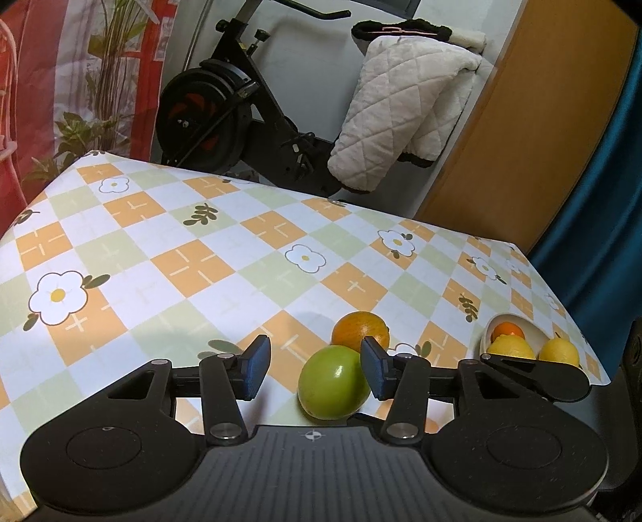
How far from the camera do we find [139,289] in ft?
0.686

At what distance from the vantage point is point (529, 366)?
160mm

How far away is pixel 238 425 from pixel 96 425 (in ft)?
0.116

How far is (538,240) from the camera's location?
627 mm

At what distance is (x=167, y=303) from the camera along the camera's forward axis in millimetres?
211

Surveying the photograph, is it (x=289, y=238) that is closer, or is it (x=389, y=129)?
(x=289, y=238)

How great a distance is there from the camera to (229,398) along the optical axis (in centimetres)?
7.4

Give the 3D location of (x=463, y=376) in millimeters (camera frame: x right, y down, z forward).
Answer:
(46, 32, 81)

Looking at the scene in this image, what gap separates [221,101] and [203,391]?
3.660 feet

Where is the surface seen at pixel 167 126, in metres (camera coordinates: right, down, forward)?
(-0.628, -0.617, 1.058)

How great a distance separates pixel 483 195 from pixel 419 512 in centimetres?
72.9

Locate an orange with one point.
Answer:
(360,331)

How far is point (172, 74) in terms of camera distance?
1.065m

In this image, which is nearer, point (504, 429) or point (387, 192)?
point (504, 429)

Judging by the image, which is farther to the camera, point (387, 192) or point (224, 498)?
point (387, 192)

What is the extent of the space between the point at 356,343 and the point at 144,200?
0.268 meters

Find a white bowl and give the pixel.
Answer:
[492,332]

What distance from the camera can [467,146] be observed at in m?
0.567

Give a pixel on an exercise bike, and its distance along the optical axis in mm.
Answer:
[224,105], 936 mm

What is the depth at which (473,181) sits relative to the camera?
60.7 cm

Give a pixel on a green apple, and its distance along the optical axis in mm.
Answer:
(334, 381), 167 mm
